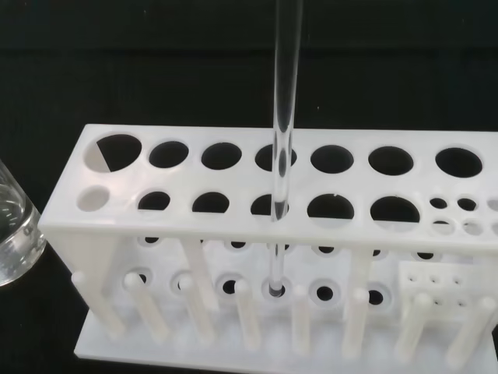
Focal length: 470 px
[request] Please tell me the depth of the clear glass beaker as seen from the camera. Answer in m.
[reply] 0.304
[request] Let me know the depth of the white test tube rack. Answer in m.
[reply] 0.293
